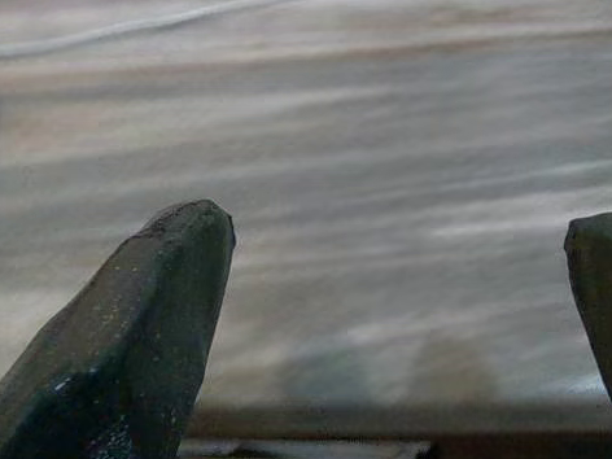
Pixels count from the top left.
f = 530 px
**please estimate depth for the spot at 464,222**
170 mm.

**Estimate, in the real 3D scene, the distance from the spot at 131,243 to the spot at 464,222.**
119 mm.

**Need depth of the spot at 51,148 from the camera.**
224 mm.

**How far does the spot at 131,243 lie from the point of view of this shot?**
81 mm.

**If you measured straight from the spot at 119,458 to the spot at 606,122 with a ruler, what would you get?**
222 mm.

**How distant is the spot at 51,148 from the spot at 292,289?**
134 mm.

**Let me know the depth of the spot at 292,289.**
154 mm.

**Tell which is farther away: the spot at 256,322 or the spot at 606,122.**
The spot at 606,122.

